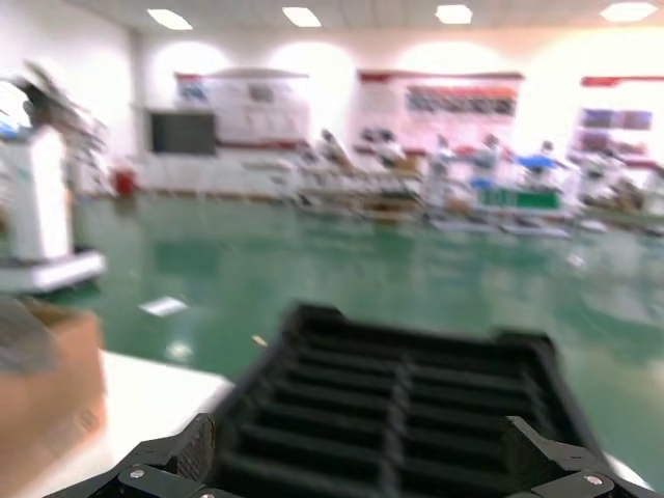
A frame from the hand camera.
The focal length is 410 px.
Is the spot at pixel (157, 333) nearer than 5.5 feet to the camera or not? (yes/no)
no
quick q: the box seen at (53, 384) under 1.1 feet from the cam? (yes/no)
no
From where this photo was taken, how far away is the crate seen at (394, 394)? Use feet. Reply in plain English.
Looking through the camera, the crate seen at (394, 394) is about 1.5 feet away.
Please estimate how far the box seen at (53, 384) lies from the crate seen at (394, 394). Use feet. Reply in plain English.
The box seen at (53, 384) and the crate seen at (394, 394) sit about 1.3 feet from each other.
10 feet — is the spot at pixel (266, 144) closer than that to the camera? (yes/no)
no
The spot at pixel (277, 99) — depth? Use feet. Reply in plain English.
Looking through the camera, the spot at pixel (277, 99) is about 21.1 feet away.
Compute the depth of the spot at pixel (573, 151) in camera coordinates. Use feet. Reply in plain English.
The picture puts the spot at pixel (573, 151) at a depth of 18.3 feet.
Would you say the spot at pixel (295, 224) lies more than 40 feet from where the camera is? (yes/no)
no
